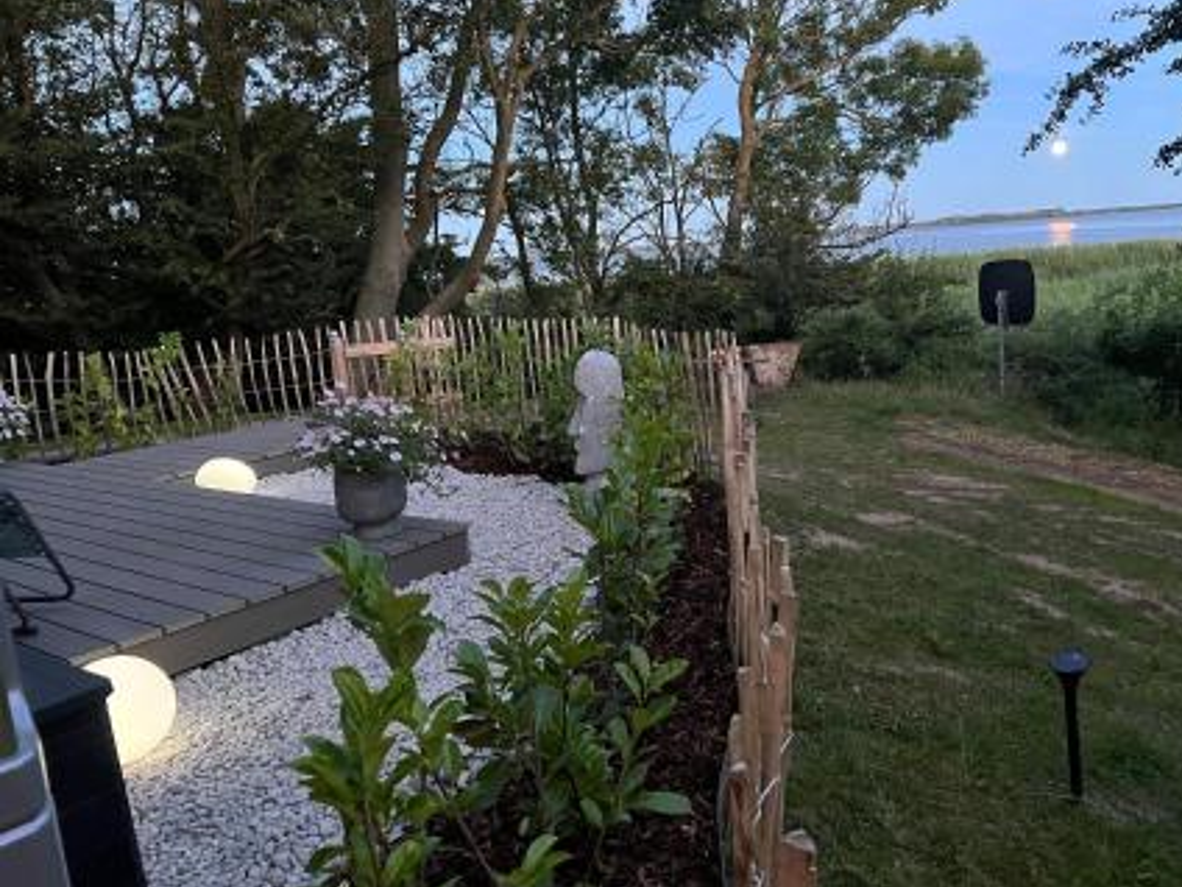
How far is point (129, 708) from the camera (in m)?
2.699
